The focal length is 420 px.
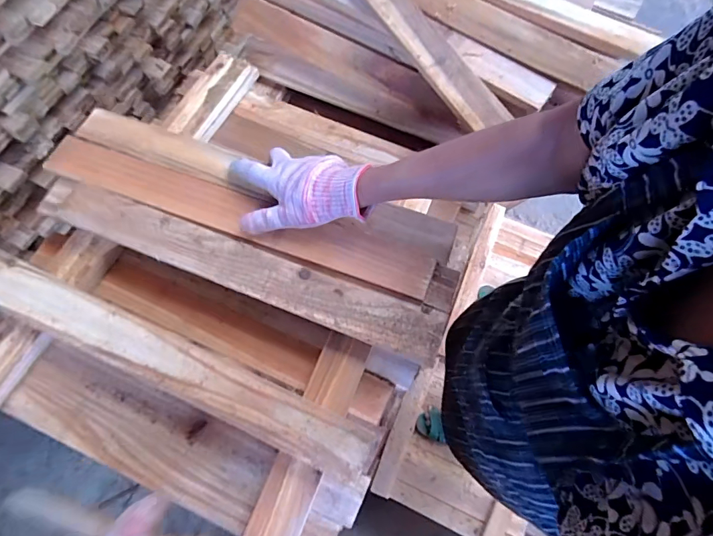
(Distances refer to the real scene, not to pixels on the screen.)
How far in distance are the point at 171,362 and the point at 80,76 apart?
0.70m

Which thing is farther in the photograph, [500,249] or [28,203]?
[500,249]

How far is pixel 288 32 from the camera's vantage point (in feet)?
2.15

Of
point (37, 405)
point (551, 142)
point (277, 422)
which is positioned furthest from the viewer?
point (37, 405)

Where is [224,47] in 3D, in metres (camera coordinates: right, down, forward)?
(-0.347, -0.580, 1.116)

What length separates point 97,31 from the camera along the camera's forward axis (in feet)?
2.72

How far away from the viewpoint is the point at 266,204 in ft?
1.72

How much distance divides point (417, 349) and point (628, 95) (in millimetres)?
297

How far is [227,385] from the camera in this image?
17.78 inches

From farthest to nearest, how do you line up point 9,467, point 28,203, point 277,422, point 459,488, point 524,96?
point 9,467 > point 459,488 > point 28,203 > point 524,96 > point 277,422

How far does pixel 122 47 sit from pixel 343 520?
96.8 cm

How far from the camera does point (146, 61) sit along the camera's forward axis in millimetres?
944

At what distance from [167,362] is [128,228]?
0.562ft

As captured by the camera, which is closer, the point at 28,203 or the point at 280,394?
the point at 280,394

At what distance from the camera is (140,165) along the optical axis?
548mm

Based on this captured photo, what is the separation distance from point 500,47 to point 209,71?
419 millimetres

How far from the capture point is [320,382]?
48.1 centimetres

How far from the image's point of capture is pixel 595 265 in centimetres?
28.1

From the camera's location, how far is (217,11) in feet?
3.47

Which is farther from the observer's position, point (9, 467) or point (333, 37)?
point (9, 467)

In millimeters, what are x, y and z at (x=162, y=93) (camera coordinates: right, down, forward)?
(-458, -412, 1008)

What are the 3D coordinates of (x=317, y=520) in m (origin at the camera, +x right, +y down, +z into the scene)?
(-0.040, 0.266, 0.457)

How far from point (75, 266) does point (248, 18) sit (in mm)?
447
